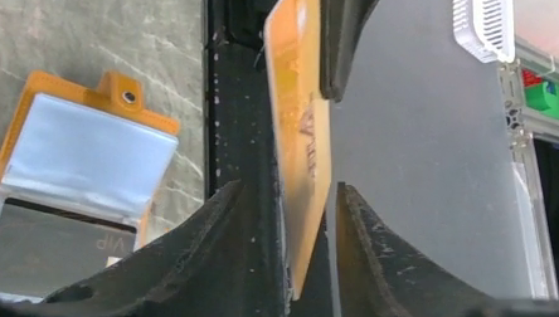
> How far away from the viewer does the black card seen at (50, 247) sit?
It's 13.5 in away.
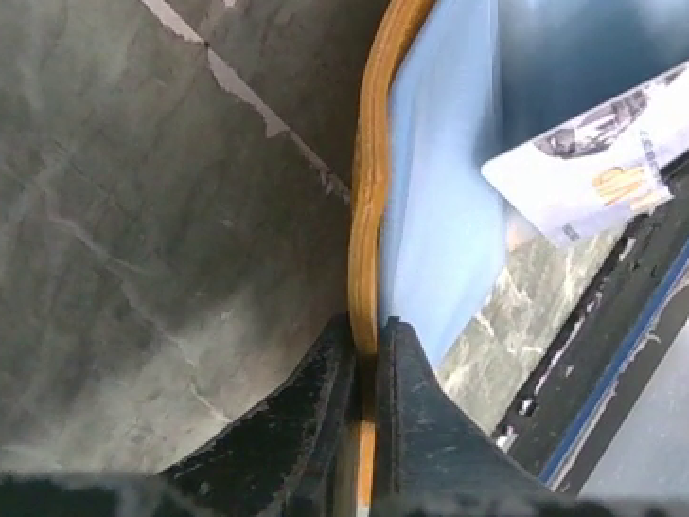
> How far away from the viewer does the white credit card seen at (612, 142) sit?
It's 6.8 in away.
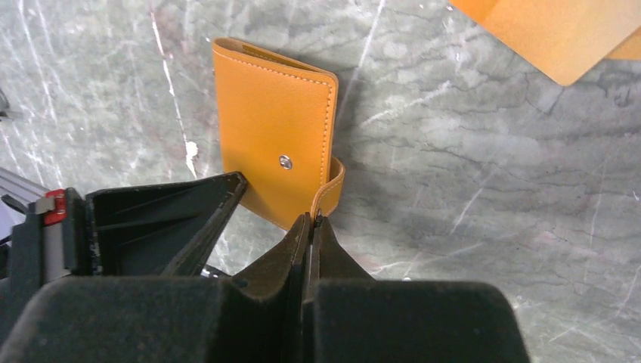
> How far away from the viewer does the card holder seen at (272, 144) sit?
It's 6.8 in away.
